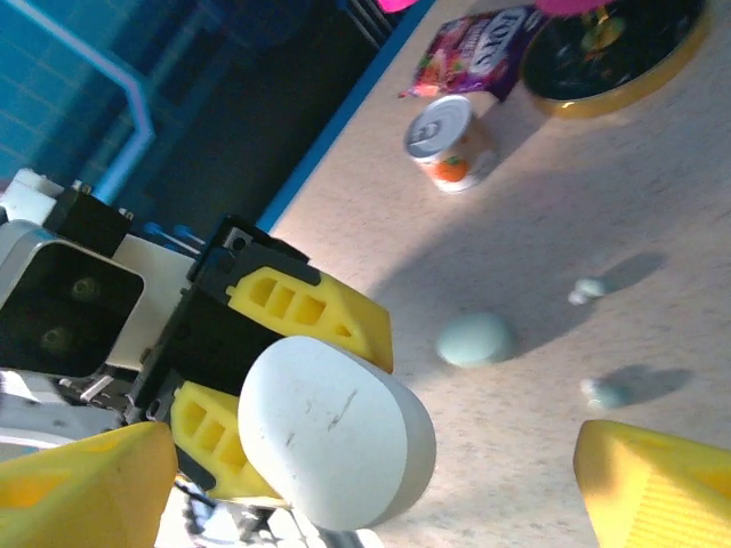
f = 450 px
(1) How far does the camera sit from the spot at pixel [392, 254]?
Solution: 0.491 m.
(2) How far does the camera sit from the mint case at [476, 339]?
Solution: 0.345 m.
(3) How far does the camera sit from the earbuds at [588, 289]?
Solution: 0.320 m.
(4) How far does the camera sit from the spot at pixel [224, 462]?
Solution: 0.140 m.
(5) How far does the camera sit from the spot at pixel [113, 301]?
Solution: 0.148 m.
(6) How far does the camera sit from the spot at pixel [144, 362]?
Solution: 0.182 m.
